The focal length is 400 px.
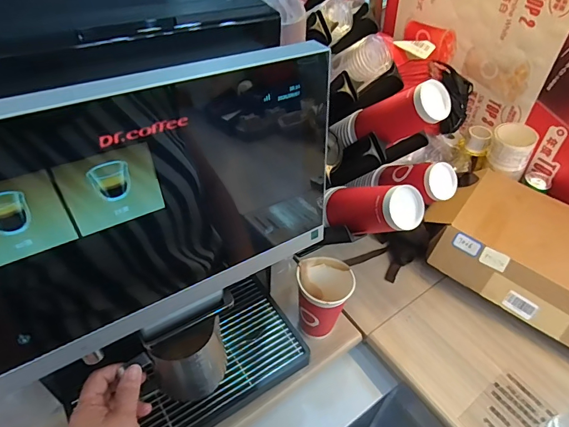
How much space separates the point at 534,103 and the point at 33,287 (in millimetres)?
939

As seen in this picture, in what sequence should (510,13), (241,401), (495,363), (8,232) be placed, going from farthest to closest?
(510,13), (495,363), (241,401), (8,232)

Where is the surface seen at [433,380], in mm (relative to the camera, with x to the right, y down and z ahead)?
(240, 268, 618)

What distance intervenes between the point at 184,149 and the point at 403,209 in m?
0.377

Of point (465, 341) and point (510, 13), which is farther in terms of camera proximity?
point (510, 13)

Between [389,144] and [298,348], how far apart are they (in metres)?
0.366

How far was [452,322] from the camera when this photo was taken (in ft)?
2.269

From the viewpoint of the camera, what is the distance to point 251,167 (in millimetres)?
1579

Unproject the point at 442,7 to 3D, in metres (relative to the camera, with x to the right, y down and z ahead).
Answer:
(0.360, -0.466, 0.880)

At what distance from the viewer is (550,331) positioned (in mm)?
641

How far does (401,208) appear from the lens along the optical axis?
0.532m

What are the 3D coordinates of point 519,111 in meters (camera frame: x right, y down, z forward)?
(0.518, -0.224, 0.837)

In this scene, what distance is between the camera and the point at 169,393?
508 millimetres

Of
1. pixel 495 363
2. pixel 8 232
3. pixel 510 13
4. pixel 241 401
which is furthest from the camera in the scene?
pixel 510 13

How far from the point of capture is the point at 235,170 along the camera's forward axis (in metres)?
1.604

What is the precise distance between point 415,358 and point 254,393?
0.275 metres

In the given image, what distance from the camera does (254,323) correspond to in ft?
1.998

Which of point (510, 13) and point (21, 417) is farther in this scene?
point (510, 13)

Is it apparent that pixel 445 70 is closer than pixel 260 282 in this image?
No

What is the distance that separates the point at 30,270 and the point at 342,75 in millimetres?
512

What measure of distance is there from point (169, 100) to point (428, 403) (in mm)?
652

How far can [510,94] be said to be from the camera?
839mm

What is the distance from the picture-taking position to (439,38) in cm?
92.7
